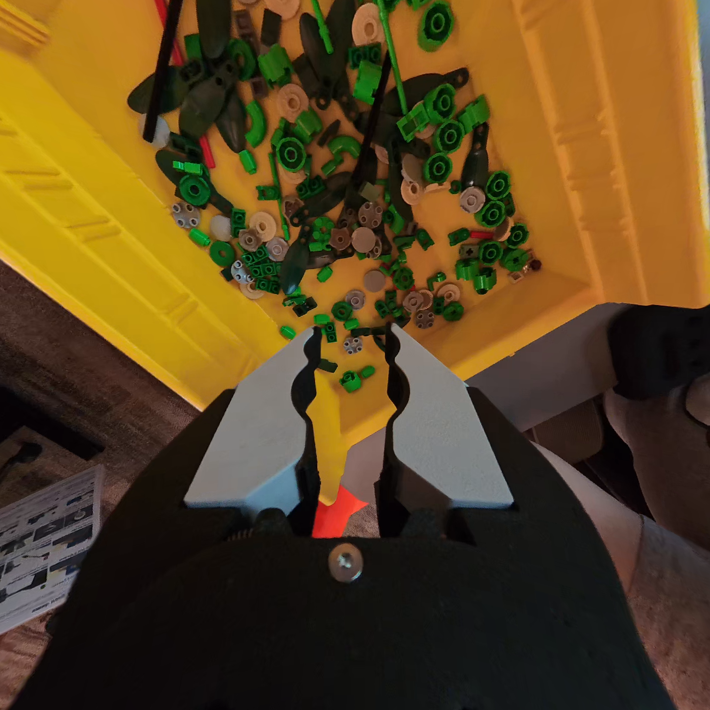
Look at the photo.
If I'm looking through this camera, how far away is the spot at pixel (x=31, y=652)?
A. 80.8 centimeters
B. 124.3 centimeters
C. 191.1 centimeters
C

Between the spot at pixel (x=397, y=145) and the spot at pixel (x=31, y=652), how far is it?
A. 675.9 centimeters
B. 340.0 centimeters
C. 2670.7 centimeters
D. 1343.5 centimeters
B

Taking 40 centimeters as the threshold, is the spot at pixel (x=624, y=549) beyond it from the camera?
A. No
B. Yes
A

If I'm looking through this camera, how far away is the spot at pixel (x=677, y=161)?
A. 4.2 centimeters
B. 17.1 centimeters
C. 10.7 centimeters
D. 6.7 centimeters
C

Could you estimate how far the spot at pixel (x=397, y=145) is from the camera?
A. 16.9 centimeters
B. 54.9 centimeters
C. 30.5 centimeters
A

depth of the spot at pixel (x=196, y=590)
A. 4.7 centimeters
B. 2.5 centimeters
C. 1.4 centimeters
A

